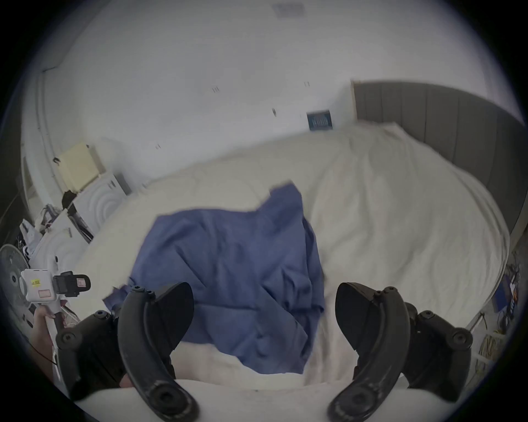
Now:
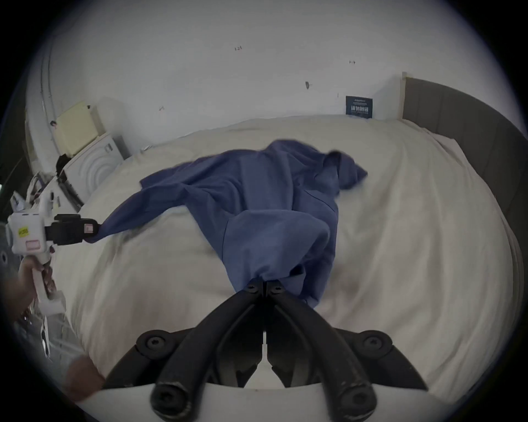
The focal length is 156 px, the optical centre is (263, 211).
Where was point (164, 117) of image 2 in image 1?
[160, 153]
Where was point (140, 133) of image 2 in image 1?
[139, 169]
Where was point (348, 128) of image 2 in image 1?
[307, 141]
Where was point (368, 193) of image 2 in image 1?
[313, 179]
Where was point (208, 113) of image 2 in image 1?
[198, 147]
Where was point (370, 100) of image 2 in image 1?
[328, 112]
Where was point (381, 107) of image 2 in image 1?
[339, 115]
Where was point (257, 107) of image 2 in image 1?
[237, 137]
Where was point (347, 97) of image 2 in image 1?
[308, 115]
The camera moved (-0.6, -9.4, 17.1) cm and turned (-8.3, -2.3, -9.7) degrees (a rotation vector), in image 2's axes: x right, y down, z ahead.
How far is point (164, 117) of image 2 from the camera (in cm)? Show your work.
In image 1: (160, 153)
Lens distortion: too large to triangulate
Depth: about 84.9 cm
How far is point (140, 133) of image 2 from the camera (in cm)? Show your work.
In image 1: (139, 169)
Lens distortion: too large to triangulate
Depth: about 94.1 cm
